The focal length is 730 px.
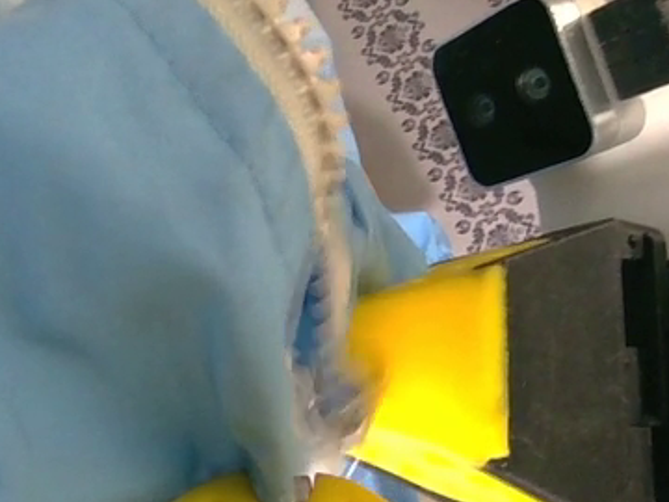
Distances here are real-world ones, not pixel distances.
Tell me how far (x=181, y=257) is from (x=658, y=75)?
0.426 feet

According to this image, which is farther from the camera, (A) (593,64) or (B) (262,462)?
(A) (593,64)

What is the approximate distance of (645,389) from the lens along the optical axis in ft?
0.505

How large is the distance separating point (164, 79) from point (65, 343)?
3.4cm

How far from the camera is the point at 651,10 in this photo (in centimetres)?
16.7

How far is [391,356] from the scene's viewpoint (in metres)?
0.127

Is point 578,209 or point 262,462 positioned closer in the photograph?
point 262,462

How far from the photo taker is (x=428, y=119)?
74.4 cm

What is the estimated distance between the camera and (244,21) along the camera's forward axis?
0.090m

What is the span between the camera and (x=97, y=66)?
0.274 ft

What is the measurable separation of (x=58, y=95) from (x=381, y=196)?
68.7 centimetres

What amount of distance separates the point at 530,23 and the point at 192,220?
12.3 cm

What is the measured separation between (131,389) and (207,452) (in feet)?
0.041

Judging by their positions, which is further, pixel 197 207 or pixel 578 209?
pixel 578 209

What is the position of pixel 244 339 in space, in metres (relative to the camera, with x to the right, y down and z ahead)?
(-0.010, 0.010, 0.083)

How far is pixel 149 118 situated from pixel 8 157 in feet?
0.055

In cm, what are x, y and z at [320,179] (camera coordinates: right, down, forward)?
(-0.2, -0.9, 9.4)

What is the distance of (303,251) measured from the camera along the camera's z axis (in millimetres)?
92

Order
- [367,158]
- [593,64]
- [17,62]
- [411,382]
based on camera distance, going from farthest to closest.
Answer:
[367,158], [593,64], [411,382], [17,62]

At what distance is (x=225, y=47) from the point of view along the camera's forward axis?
0.089 meters

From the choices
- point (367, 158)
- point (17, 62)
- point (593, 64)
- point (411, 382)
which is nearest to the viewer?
point (17, 62)

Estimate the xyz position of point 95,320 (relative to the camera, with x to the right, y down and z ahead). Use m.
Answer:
(-0.028, 0.008, 0.085)

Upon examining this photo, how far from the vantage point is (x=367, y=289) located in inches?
5.07
